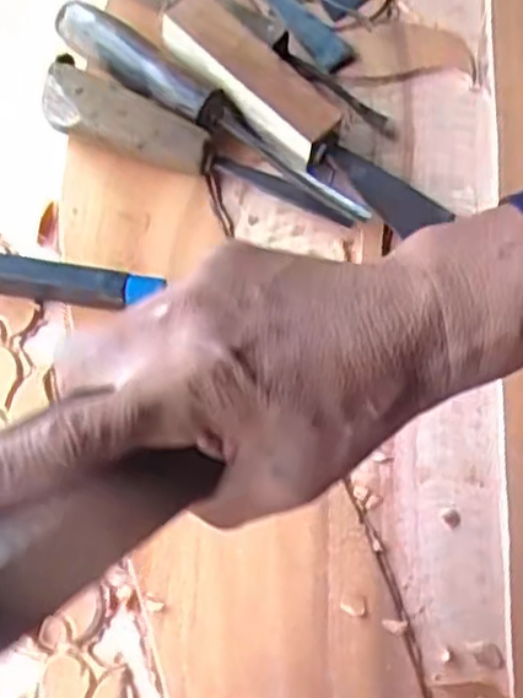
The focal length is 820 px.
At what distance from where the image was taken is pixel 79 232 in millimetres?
523

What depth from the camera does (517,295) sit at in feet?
0.90

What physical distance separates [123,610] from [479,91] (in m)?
0.40

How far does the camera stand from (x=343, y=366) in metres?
0.27

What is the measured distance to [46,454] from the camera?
0.842 ft

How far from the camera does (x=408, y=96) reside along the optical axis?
1.842ft

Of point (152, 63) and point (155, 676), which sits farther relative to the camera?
point (152, 63)

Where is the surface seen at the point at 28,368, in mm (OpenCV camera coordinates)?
(-133, 13, 485)

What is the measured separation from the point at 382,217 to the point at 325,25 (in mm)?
149

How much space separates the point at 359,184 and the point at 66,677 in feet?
1.09

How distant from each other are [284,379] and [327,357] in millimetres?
16

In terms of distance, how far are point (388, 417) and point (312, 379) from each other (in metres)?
0.03

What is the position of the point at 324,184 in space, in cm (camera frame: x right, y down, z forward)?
(3.9, -9.8, 50.9)

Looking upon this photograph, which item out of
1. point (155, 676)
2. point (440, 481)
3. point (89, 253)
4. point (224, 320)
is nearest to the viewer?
point (224, 320)

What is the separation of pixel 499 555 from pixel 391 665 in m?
0.08

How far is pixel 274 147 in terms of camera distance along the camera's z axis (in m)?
0.54

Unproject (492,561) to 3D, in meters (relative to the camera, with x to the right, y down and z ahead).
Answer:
(0.125, 0.114, 0.426)

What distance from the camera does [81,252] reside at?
1.706 feet

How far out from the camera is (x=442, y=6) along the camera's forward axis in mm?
600

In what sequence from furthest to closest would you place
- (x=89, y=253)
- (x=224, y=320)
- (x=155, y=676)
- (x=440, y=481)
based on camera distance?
(x=89, y=253)
(x=440, y=481)
(x=155, y=676)
(x=224, y=320)

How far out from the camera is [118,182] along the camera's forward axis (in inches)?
21.16

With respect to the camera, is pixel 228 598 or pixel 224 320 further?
pixel 228 598
